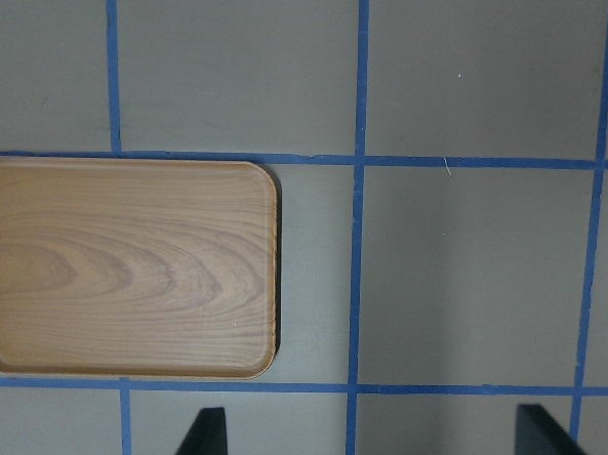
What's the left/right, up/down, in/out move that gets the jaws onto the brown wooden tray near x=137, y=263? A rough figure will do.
0.21 meters to the left, 0.00 meters up, 0.33 meters forward
